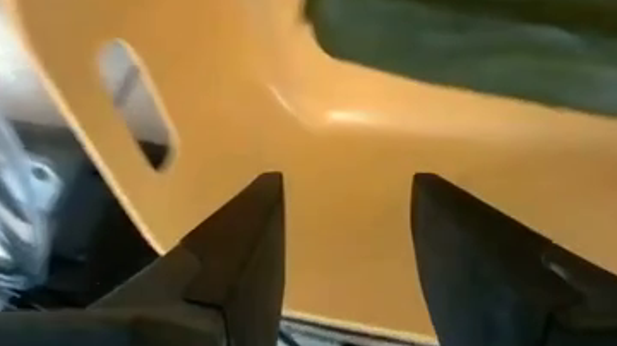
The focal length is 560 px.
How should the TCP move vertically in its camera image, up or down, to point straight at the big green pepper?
Up.
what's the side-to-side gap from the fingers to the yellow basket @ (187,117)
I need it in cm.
4.6 cm left.
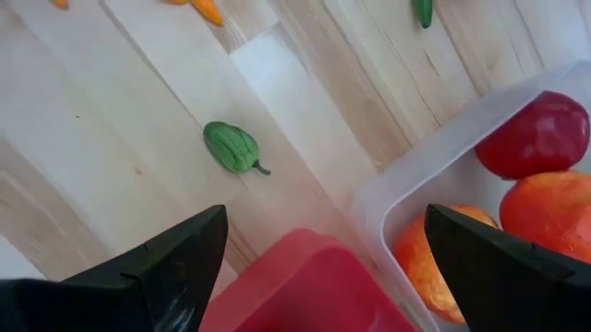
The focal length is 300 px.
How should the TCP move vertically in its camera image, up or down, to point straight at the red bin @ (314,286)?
Down.
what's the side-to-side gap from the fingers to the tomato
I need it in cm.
14.7 cm right.
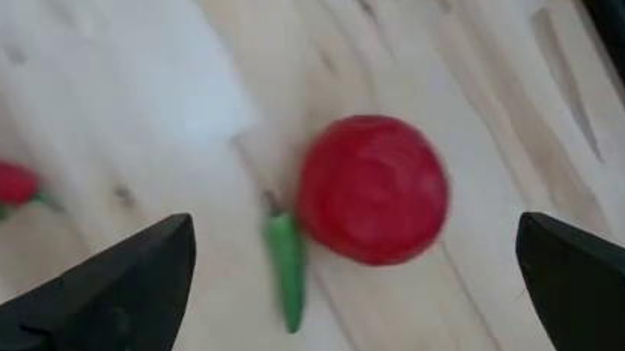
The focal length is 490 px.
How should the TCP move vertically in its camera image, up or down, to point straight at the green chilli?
Down.
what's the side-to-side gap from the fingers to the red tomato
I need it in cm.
1.4 cm right.
